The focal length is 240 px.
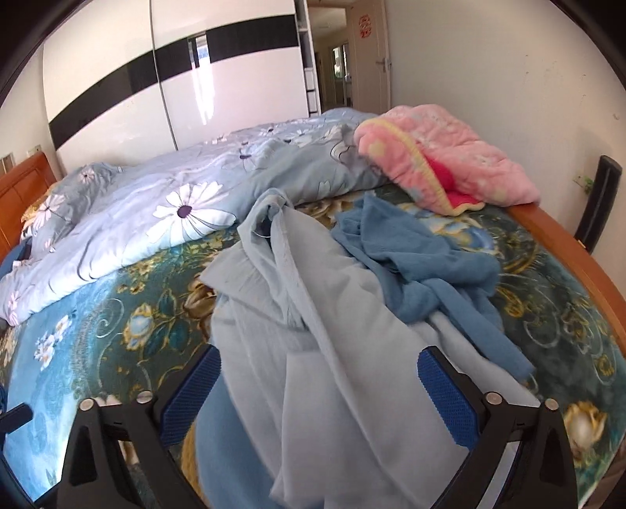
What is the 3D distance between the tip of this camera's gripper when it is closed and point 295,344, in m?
0.033

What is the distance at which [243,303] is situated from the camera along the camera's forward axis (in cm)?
18.1

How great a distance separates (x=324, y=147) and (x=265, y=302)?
401mm

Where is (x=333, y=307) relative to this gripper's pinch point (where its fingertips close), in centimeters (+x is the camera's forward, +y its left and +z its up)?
(3.0, -0.9, 1.5)

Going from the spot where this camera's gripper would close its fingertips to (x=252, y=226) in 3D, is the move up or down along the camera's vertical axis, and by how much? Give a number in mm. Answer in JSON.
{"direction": "up", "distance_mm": 78}

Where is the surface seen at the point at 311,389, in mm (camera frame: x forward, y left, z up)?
(130, 3, -66)

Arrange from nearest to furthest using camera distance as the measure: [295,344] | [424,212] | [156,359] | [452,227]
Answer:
1. [295,344]
2. [156,359]
3. [452,227]
4. [424,212]

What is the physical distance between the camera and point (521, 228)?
1.136 feet

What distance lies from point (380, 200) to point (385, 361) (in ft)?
0.961

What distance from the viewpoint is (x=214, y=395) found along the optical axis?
0.498 ft

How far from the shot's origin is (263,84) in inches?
47.44

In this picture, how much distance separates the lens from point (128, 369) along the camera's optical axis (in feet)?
0.765

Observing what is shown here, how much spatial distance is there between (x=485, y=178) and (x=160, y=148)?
1826 mm

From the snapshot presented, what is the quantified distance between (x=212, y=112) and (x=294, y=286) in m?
1.687

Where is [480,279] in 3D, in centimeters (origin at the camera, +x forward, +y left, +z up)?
(20.1, -16.2, -0.3)

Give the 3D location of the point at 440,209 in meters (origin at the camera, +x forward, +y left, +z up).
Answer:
(0.369, -0.214, 0.116)

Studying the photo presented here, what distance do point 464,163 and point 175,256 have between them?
58.5 cm

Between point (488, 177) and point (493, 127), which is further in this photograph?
point (493, 127)

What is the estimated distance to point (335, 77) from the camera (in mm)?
2808

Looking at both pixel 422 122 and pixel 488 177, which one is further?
pixel 422 122

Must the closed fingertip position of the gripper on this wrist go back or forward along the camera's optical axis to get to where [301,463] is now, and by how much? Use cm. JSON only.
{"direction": "back", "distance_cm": 3.0}

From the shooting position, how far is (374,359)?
0.131 metres

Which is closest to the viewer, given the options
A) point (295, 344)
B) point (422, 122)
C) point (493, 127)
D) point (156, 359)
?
point (295, 344)

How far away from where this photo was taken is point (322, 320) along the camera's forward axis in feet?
0.488

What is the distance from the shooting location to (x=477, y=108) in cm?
117.8

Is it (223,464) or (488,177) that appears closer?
(223,464)

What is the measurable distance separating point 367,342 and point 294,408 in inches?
2.31
